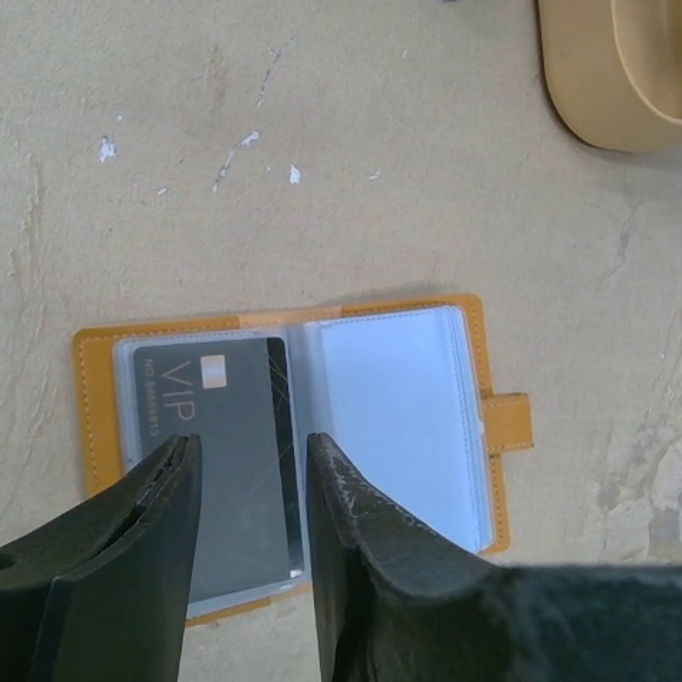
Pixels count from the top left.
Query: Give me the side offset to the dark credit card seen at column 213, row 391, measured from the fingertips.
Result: Left by 1.6 cm
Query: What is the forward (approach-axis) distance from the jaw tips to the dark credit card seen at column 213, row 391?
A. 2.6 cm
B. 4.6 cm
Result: B
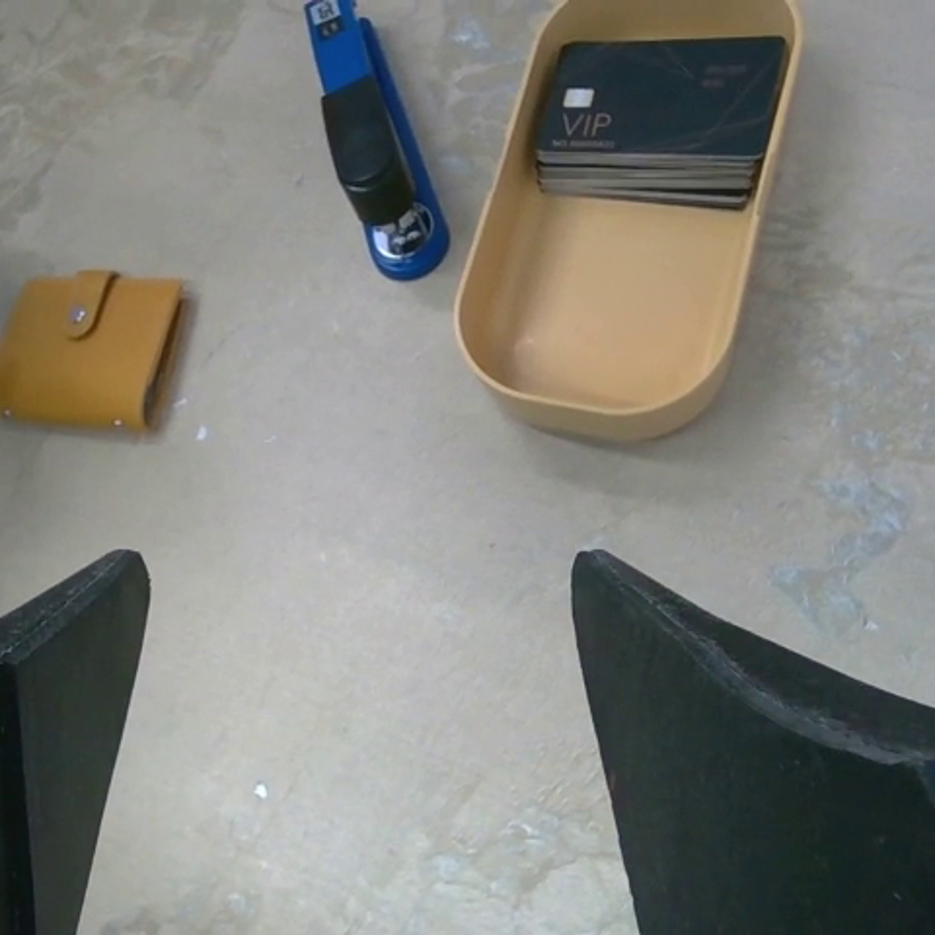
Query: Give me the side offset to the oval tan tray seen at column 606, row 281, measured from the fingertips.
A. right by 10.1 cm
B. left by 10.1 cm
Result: A
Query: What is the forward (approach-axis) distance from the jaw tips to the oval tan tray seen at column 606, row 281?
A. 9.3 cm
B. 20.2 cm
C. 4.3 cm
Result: B
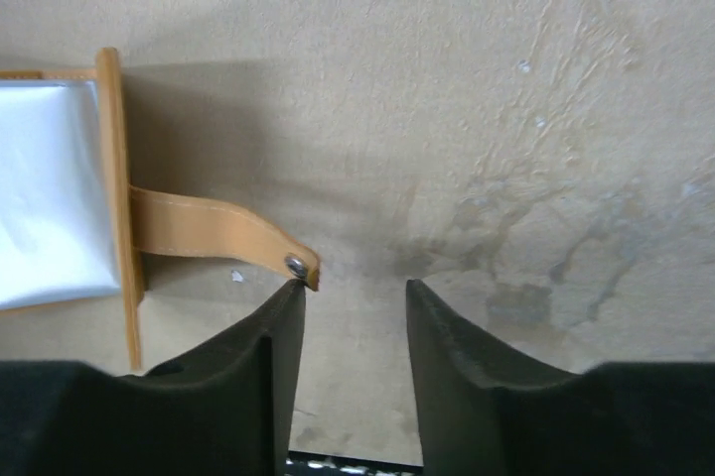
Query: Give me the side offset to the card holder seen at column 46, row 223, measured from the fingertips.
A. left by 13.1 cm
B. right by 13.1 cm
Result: A
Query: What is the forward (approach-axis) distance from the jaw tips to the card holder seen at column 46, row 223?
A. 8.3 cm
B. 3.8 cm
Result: B
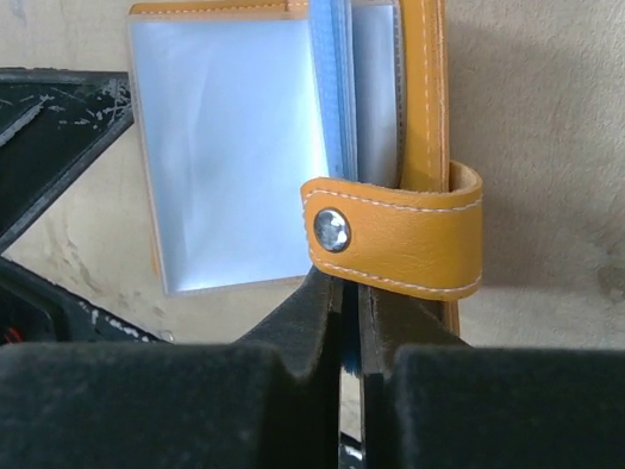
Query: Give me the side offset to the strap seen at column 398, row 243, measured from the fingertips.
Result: Right by 0.9 cm
